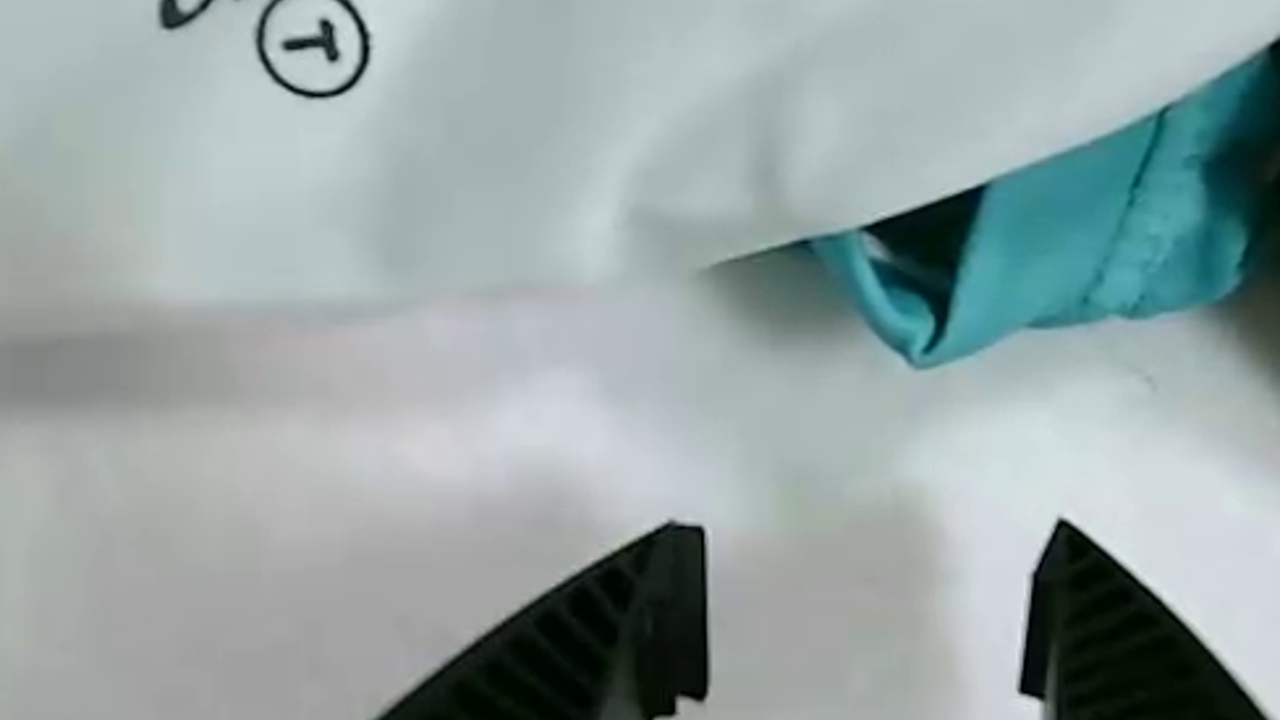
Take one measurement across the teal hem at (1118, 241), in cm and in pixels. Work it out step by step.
True size ≈ 2.3 cm
Opposite edges: (1078, 146), (1150, 315)
Size in pixels = √((1150 - 1078)² + (315 - 146)²) = 184 px
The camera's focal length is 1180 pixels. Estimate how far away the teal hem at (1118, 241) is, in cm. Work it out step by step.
Depth = focal length · true size / size in pixels = 1180 · 2.3 / 184 = 14.8 cm
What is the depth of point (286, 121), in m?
0.152
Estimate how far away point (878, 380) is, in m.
0.144
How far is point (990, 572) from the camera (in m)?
0.142
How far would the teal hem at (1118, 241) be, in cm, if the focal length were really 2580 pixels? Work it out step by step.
Depth = focal length · true size / size in pixels = 2580 · 2.3 / 184 = 32.2 cm
